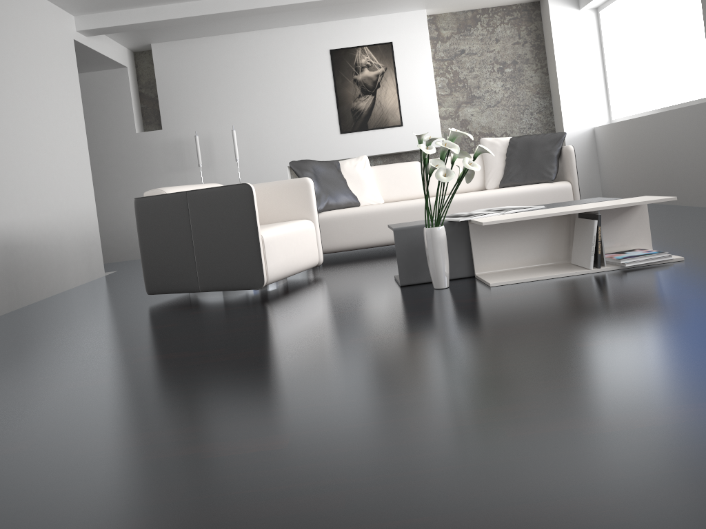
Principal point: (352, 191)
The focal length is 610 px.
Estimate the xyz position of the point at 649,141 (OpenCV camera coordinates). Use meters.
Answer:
(2.89, -0.49, 5.91)

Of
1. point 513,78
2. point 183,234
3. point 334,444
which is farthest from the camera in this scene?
point 513,78

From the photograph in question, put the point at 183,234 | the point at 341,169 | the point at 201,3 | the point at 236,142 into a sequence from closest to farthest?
the point at 183,234 < the point at 341,169 < the point at 201,3 < the point at 236,142

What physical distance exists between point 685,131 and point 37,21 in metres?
5.60

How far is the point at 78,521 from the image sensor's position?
1175 millimetres

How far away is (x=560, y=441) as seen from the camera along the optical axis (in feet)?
4.12

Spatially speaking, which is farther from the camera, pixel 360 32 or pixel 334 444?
pixel 360 32

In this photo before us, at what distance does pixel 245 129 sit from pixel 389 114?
1.71m

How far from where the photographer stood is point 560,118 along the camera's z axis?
23.7 ft

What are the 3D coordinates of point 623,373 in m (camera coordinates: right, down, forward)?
(0.71, 0.48, 1.59)

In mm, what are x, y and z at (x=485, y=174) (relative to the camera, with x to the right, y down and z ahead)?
(1164, -150, 5325)

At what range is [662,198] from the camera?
9.85 ft

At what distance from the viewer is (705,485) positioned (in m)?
1.03

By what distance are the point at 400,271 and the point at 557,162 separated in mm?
2277

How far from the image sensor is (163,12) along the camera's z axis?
5815 mm

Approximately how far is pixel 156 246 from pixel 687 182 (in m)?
4.48

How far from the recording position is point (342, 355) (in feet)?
6.83

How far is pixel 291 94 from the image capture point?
7157mm

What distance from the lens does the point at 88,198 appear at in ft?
18.4

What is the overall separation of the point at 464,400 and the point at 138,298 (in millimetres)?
3006

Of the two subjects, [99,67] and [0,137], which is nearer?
[0,137]

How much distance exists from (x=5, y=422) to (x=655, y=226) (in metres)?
4.06

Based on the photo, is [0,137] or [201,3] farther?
[201,3]
